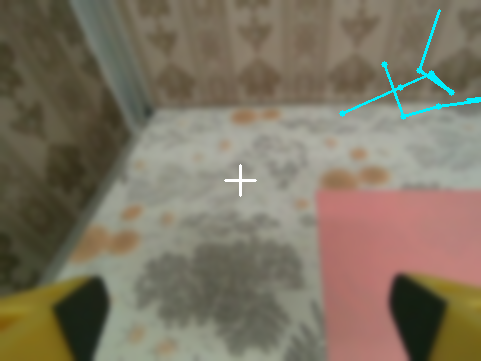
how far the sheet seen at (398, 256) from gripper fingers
0.219 m.

